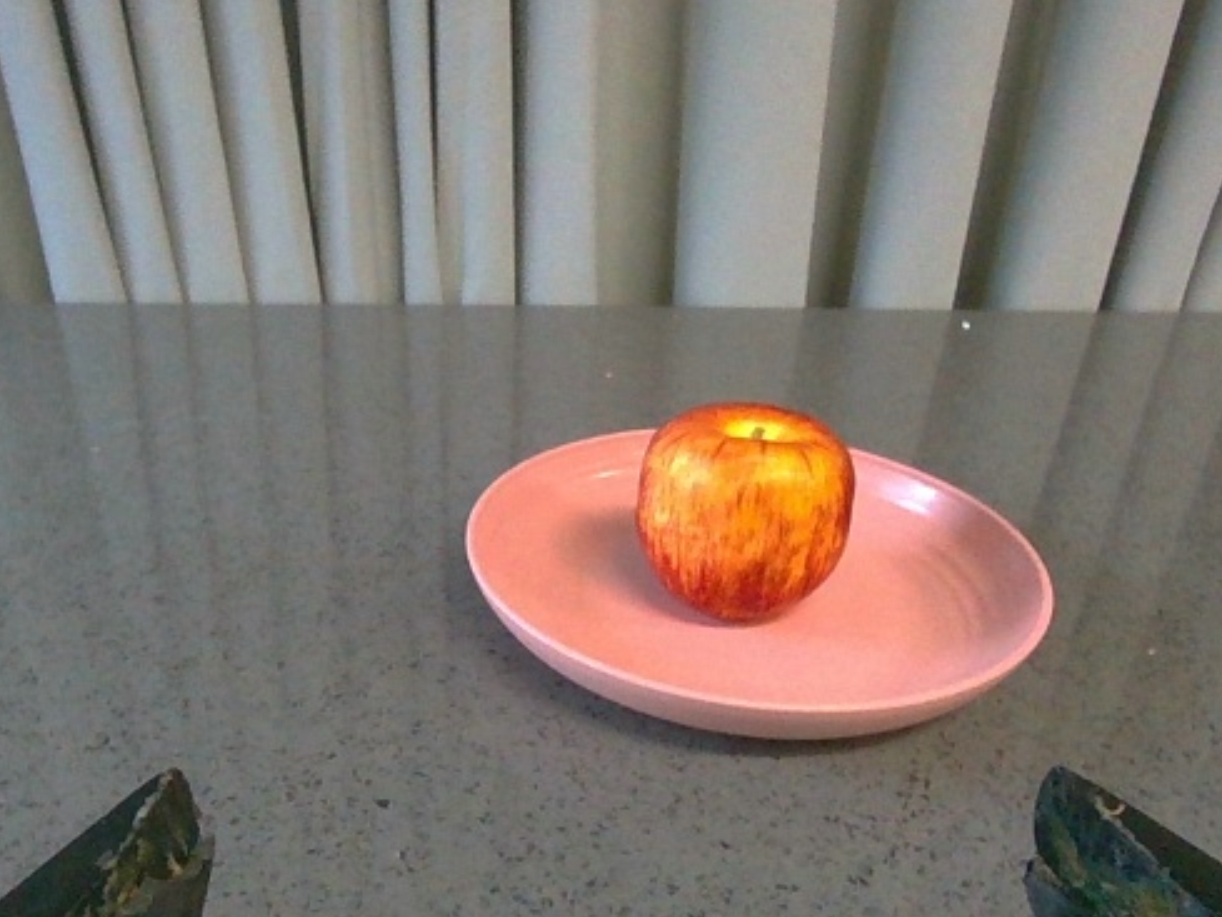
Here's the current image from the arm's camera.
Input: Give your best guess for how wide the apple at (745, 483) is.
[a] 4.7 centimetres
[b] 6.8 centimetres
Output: b
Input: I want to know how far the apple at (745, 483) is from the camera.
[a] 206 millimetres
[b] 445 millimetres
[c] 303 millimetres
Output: c
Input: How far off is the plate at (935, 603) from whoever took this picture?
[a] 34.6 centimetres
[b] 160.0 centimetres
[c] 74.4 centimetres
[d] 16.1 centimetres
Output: a
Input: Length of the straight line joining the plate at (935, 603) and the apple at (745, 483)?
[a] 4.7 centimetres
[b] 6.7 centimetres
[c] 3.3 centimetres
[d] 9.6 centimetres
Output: d
